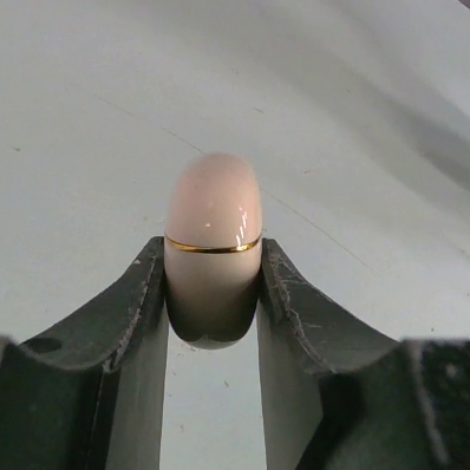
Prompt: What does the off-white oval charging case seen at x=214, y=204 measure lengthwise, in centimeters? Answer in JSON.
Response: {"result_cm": 4.5}

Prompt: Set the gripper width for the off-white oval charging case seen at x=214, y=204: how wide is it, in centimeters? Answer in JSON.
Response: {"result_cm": 2.2}

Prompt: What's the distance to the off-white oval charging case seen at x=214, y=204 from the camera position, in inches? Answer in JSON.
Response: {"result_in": 4.4}

